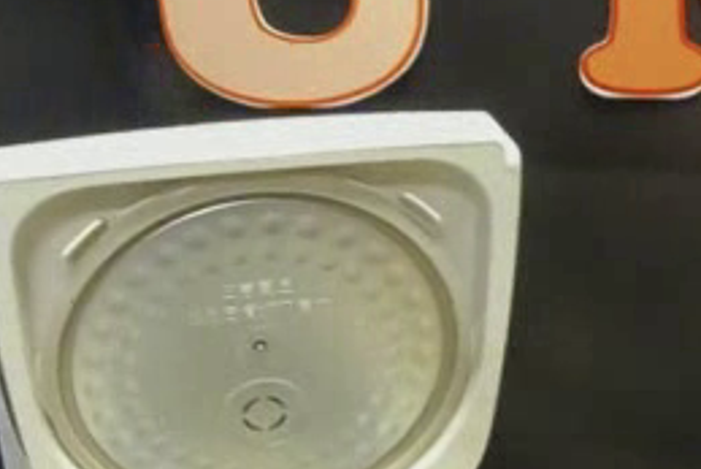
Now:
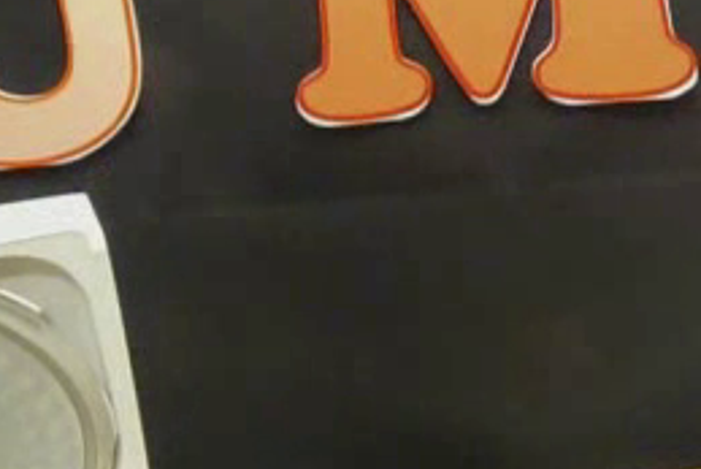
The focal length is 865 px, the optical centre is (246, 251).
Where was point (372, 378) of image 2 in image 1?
[614, 352]
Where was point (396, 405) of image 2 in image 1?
[633, 382]
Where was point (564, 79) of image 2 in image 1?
out of view
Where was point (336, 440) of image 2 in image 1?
[567, 412]
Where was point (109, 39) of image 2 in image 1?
out of view
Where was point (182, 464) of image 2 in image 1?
hidden
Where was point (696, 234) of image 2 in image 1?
out of view
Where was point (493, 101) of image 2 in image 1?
out of view
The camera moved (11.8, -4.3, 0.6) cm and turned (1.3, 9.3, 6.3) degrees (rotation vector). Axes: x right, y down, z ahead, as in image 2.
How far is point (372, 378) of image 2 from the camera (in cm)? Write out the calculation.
Same point in image 1: (614, 352)
Lens distortion: too large to triangulate
Depth by eye ≈ 84.1 cm
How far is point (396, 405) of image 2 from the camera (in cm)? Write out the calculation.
Same point in image 1: (633, 382)
Lens distortion: too large to triangulate
Depth by eye ≈ 84.1 cm
